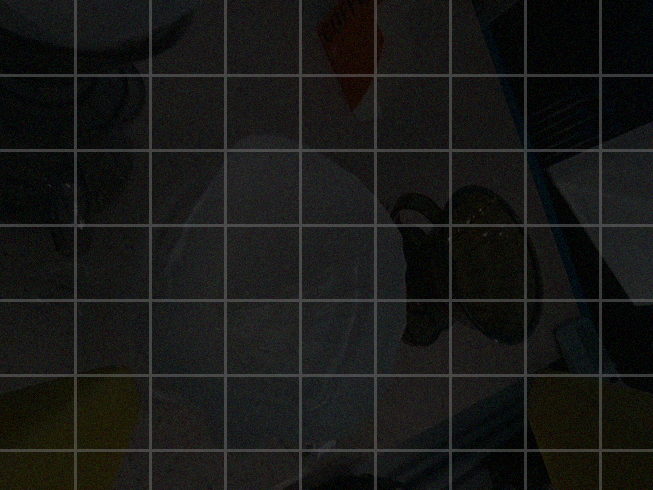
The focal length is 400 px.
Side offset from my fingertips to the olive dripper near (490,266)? right: 0.120 m
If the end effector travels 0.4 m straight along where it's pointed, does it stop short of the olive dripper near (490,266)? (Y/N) N
